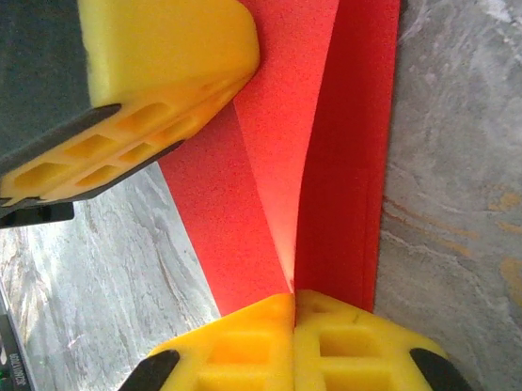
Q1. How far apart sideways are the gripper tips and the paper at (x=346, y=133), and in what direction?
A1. right 1.2 cm

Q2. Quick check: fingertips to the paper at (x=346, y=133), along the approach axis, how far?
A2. 1.2 cm

